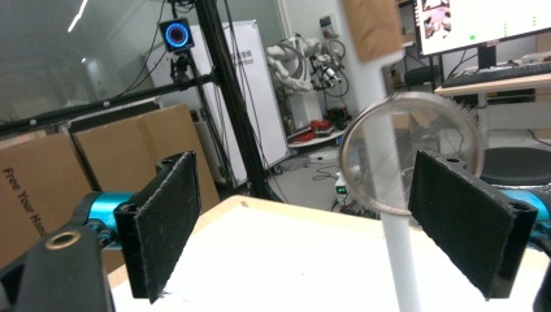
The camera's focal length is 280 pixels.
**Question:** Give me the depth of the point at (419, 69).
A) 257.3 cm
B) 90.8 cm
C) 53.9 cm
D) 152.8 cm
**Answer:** A

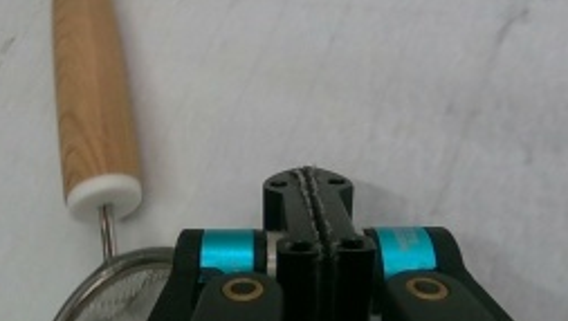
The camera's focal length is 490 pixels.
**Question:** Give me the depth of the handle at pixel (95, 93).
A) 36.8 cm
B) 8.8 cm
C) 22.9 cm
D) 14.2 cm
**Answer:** D

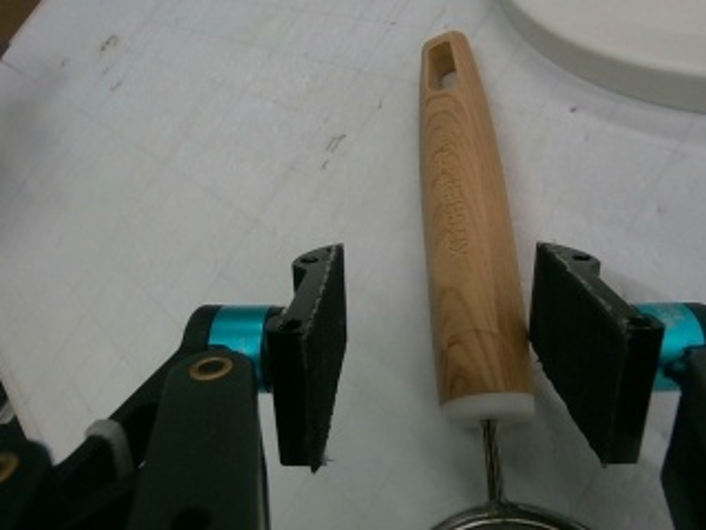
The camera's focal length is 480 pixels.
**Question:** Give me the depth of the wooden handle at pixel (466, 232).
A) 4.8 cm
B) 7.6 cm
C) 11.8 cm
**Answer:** C

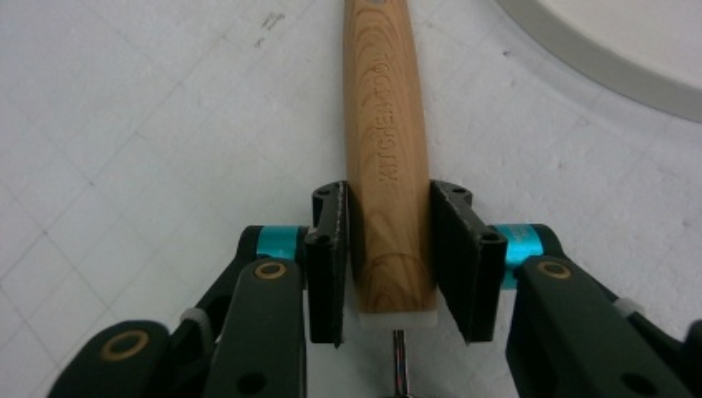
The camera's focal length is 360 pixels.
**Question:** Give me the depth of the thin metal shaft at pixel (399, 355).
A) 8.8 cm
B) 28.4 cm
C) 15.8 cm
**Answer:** A

